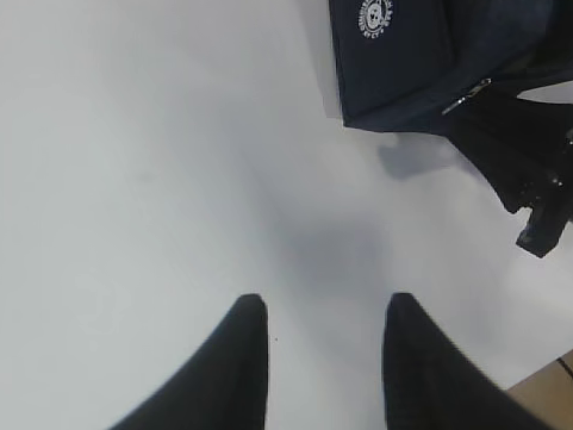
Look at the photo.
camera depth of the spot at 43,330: 16.0 inches
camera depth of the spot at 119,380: 16.2 inches
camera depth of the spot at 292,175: 18.0 inches
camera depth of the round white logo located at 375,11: 14.8 inches
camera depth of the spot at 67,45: 17.0 inches
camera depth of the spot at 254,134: 17.9 inches
